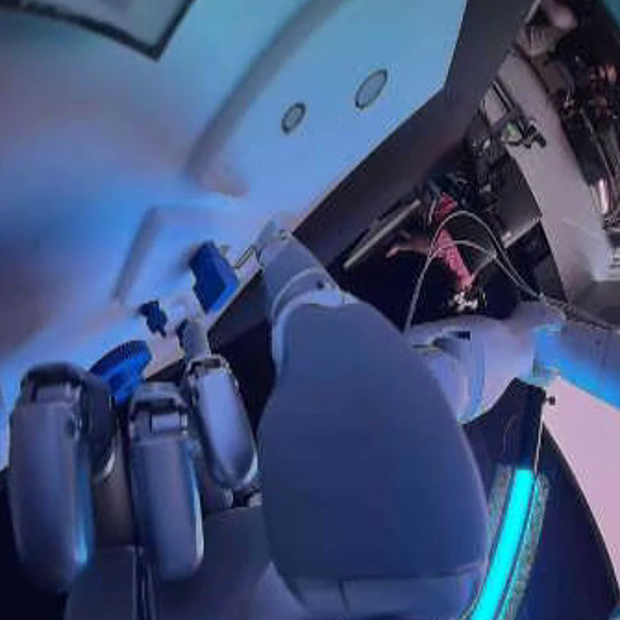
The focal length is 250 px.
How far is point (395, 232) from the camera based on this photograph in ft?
4.979

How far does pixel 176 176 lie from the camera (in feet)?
0.278

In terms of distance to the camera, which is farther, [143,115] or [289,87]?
[289,87]

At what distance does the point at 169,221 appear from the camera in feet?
0.305

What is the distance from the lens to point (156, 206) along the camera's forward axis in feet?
0.287

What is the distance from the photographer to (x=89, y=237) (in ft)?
0.222

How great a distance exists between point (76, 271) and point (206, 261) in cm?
6.6

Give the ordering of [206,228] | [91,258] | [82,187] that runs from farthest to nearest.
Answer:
[206,228] > [91,258] > [82,187]

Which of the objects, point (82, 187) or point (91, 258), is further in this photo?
point (91, 258)

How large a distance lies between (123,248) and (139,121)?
5.0cm

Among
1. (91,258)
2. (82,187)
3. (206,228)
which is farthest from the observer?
(206,228)

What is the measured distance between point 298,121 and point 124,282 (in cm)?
10.2

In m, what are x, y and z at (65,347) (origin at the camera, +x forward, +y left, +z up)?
(0.089, 0.126, -0.010)

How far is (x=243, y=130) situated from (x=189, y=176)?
2.6 cm

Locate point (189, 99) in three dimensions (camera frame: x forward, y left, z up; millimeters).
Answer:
(64, 35, 55)

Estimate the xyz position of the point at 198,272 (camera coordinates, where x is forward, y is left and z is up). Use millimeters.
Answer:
(128, 60, 18)

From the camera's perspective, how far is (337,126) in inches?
5.21

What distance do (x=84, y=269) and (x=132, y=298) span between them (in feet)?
0.118

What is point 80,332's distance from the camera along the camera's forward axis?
0.310ft

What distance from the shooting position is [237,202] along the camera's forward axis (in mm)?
126

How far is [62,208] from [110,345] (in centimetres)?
11.2

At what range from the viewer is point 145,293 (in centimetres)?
11.5
